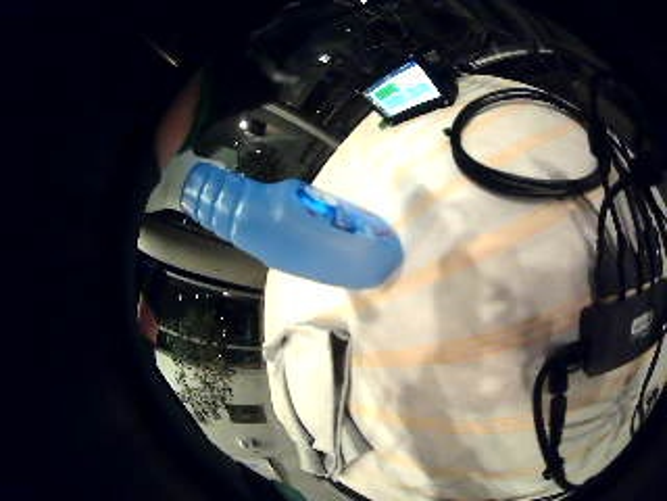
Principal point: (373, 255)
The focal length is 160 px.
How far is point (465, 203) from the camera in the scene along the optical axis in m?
0.117

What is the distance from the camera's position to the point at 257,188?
0.257 feet

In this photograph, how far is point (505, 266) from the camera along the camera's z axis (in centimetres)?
8.5

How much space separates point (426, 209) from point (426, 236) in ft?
0.094

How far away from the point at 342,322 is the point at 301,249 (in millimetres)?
134

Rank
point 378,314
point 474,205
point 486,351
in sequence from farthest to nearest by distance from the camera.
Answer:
1. point 378,314
2. point 474,205
3. point 486,351

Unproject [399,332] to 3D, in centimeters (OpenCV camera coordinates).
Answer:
(2.3, 6.9, 13.2)

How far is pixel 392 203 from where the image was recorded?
0.601 ft

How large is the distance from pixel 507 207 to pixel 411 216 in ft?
0.296

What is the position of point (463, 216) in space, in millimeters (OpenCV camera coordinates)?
(74, -33, 116)

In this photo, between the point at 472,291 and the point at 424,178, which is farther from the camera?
the point at 424,178

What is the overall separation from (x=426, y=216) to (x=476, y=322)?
0.102 m

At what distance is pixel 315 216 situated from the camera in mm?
93

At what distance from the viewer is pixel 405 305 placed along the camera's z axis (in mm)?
136

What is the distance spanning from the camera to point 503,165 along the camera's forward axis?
93 millimetres

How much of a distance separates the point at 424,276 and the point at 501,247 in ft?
0.214

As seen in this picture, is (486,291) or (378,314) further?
(378,314)

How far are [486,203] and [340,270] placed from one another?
0.409 feet

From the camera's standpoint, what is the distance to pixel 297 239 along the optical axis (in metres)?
0.089

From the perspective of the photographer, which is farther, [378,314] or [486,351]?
[378,314]

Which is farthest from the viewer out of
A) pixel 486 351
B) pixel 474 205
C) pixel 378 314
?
pixel 378 314

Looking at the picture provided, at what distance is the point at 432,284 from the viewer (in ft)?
0.402

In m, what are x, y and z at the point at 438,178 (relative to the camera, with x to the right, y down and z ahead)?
(0.066, -0.079, 0.143)
